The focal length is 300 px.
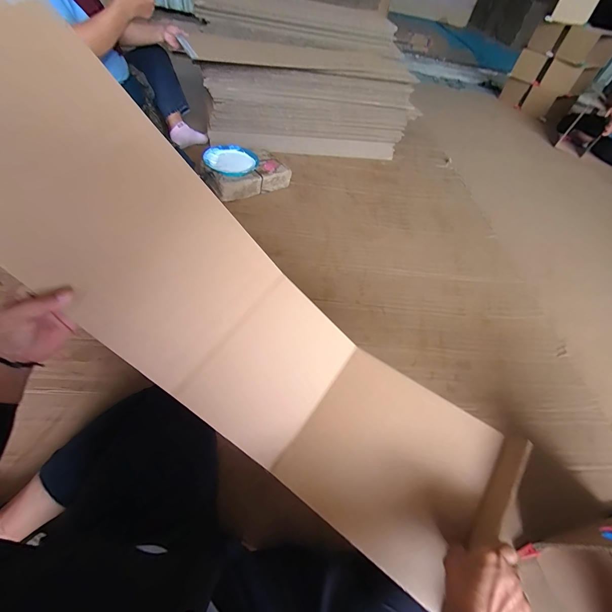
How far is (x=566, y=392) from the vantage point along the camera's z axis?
85.7cm

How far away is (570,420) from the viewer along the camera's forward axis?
2.639ft

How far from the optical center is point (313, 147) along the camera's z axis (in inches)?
57.32

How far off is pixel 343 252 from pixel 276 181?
1.384 ft

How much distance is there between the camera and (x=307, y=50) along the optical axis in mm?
1402

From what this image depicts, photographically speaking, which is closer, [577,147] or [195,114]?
[195,114]

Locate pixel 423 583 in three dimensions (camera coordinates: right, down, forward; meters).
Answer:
(0.154, 0.364, 0.390)

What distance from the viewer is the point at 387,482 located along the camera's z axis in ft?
1.510

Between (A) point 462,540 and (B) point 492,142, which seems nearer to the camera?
(A) point 462,540

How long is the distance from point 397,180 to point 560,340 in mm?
962

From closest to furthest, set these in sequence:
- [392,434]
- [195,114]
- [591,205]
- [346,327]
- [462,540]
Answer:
[462,540] → [392,434] → [346,327] → [195,114] → [591,205]

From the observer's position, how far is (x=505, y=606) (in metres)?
0.317

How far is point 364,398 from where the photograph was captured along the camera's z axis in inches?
20.81

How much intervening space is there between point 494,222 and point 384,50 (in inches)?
38.69

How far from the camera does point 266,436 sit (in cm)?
47.3

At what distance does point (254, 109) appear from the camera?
1.286 meters

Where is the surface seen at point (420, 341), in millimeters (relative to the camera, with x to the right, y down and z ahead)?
(353, 110, 914)

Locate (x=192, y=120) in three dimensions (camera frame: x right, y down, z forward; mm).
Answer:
(-535, -871, 1399)

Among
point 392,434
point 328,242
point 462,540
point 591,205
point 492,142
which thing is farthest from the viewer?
point 492,142

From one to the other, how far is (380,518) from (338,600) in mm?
122

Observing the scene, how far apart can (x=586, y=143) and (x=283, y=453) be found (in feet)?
8.904

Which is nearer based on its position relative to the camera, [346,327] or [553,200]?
[346,327]

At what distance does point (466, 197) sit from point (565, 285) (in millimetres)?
568
